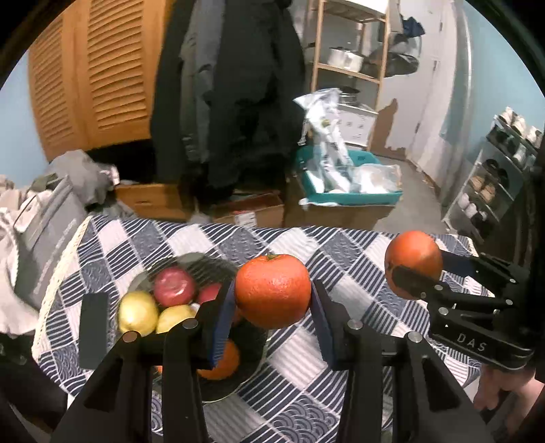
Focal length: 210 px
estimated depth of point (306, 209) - 612 mm
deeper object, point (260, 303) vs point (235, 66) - Point (235, 66)
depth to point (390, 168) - 584 mm
